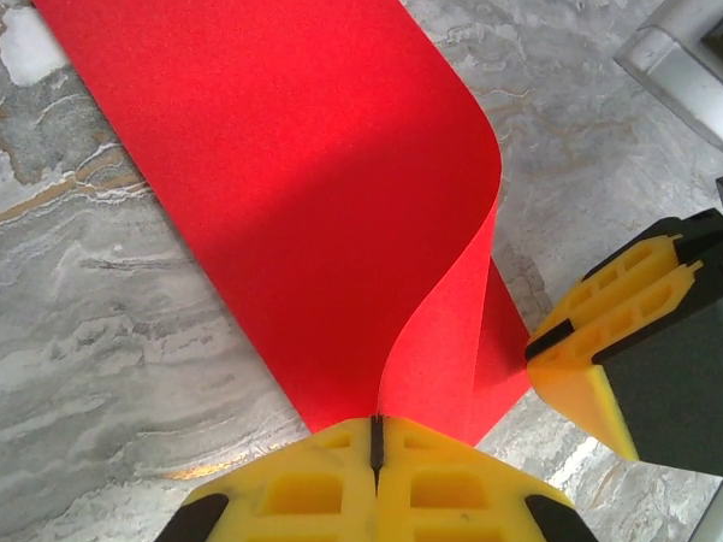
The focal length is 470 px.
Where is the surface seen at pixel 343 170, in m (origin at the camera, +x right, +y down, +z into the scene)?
(-0.006, -0.032, 0.150)

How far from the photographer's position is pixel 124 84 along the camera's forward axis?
122mm

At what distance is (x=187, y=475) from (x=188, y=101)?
0.328ft

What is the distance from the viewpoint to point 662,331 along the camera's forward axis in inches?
4.70

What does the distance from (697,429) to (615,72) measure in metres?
0.179

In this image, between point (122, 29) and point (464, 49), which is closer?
point (122, 29)

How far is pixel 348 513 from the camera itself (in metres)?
0.059

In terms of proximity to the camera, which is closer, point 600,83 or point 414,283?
point 414,283

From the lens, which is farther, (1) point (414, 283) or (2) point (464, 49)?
(2) point (464, 49)

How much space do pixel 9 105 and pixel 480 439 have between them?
6.76 inches

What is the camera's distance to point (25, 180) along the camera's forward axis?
0.112 metres

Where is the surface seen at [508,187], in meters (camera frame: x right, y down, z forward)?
(0.059, -0.033, 0.188)

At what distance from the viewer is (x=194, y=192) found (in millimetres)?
129

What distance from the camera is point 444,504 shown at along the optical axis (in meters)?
0.071

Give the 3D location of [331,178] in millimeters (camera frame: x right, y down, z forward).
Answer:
(-9, -29, 148)

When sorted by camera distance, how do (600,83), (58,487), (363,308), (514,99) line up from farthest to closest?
(600,83), (514,99), (363,308), (58,487)

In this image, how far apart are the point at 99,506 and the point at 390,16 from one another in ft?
0.560

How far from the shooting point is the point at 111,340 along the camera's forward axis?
0.118 metres

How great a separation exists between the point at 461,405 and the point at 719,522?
19.3cm

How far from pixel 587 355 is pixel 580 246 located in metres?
0.082

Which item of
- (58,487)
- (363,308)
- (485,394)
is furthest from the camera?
(485,394)

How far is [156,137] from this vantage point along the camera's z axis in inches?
4.92

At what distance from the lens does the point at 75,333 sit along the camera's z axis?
114 millimetres
